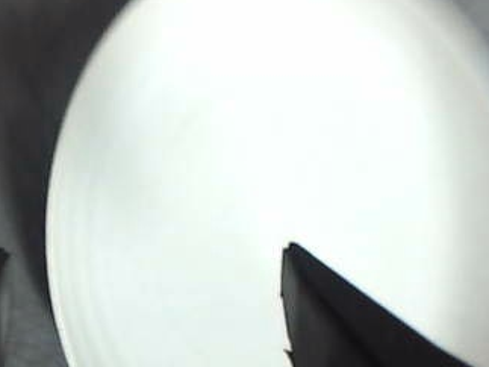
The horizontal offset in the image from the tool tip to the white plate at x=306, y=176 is 0.060 m right.
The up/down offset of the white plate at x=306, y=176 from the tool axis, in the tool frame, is 0.050 m down.
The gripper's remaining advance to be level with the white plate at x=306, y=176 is 0.134 m.
